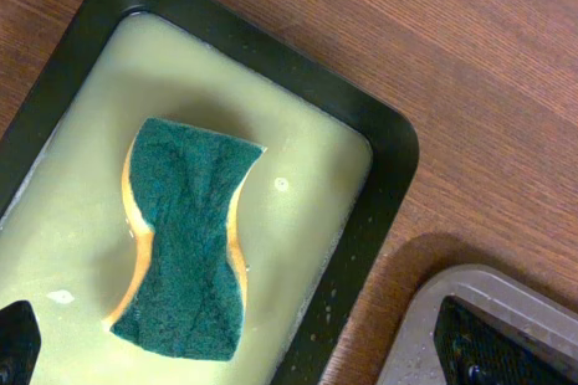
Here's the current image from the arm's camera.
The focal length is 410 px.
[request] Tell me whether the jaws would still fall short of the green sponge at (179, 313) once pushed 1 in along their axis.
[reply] Yes
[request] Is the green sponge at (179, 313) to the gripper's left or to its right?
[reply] left
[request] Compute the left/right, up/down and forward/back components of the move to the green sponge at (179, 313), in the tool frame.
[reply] Left: 1.2 in / down: 3.0 in / forward: 3.2 in
